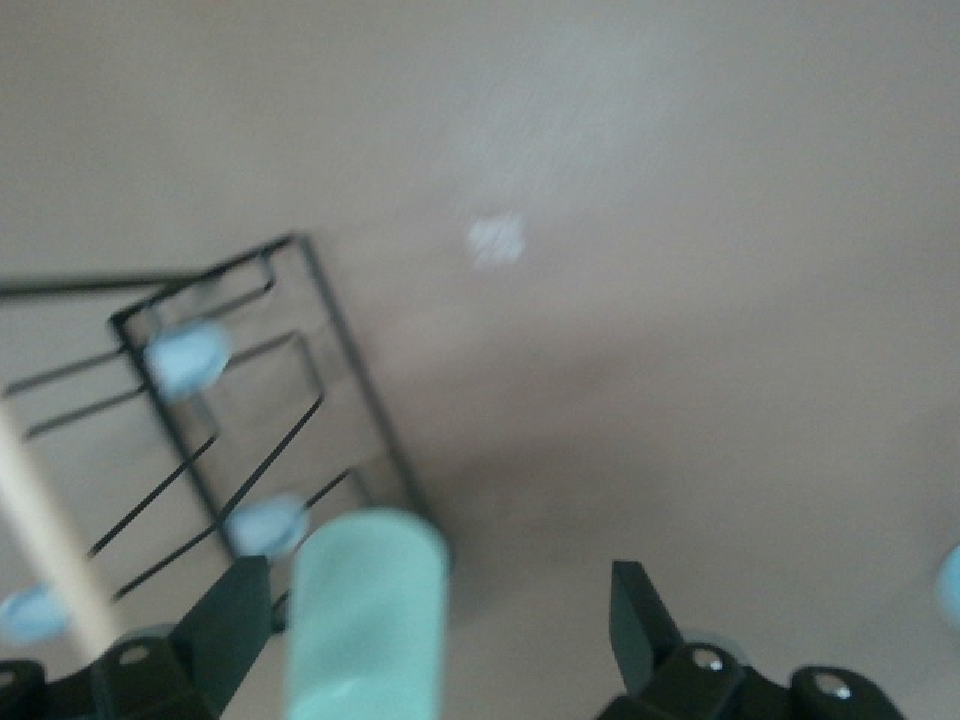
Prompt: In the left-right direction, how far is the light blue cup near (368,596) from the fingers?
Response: left: 3.8 cm

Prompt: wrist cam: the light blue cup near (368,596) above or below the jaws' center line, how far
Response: down: 5.0 cm

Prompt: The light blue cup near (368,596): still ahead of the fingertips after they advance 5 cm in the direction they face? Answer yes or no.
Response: yes

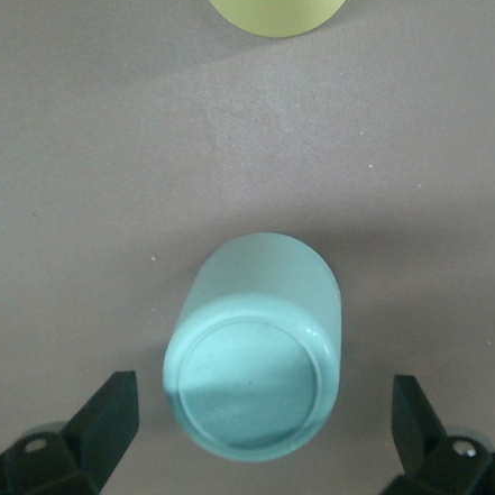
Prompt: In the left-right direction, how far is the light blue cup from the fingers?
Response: left: 0.3 cm

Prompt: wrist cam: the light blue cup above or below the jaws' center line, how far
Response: up: 2.2 cm

